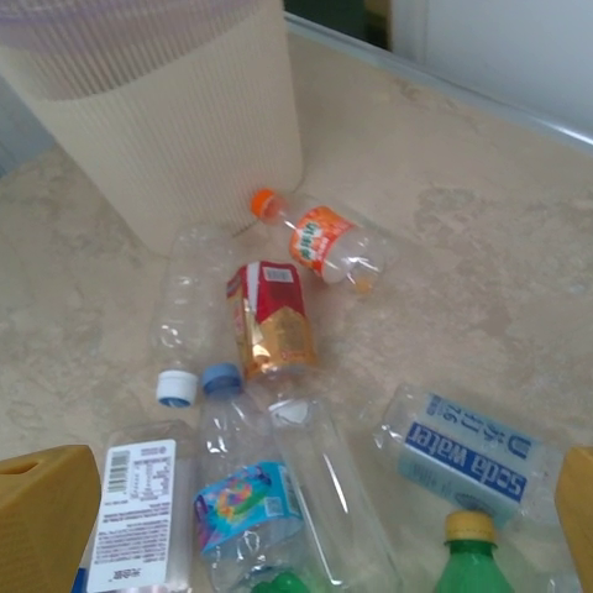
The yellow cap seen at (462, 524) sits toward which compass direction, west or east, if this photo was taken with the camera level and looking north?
East
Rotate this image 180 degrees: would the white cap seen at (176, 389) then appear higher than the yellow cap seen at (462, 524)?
No
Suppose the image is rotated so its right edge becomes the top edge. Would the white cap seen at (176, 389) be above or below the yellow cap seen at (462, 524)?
Below
